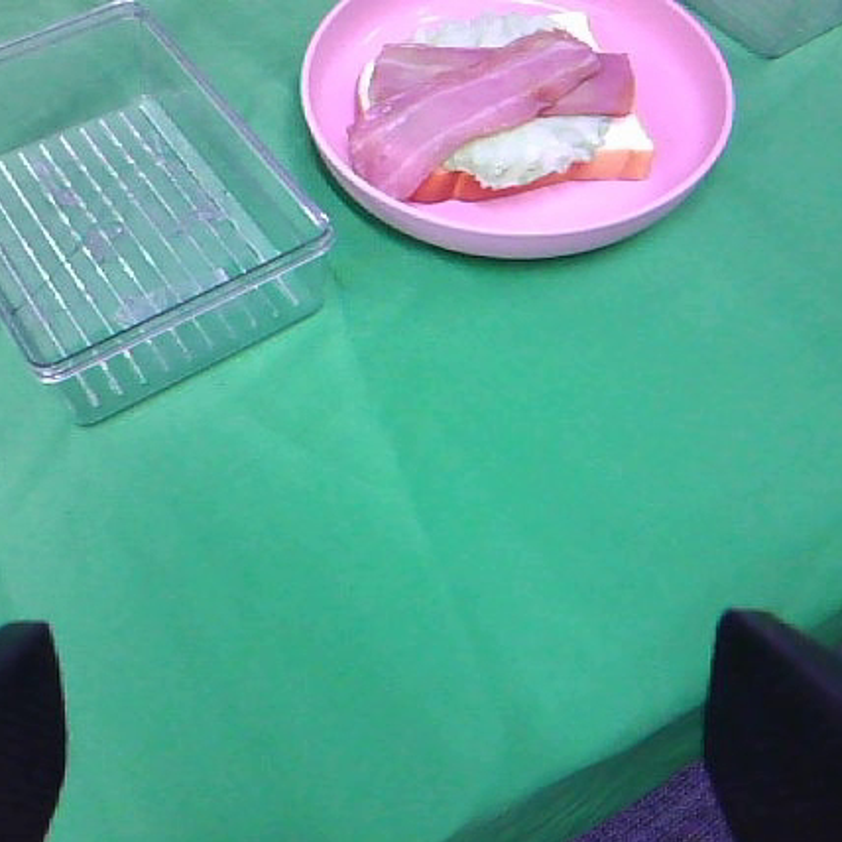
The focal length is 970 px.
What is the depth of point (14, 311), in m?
0.416
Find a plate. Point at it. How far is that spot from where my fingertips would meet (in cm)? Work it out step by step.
Where the fingertips would meet: pixel (381, 683), depth ≈ 12.1 cm
Plate: pixel (685, 99), depth ≈ 49.5 cm
Ahead = object depth − fingertip depth = 49.5 − 12.1 = 37.4 cm
Right of the fingertips ≈ 15.4 cm
Down from the fingertips ≈ -19.8 cm
Distance = √(ahead² + right² + down²) = √(37.4² + 15.4² + (-19.8)²) = 45.0 cm
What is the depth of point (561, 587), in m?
0.373
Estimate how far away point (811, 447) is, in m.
0.405
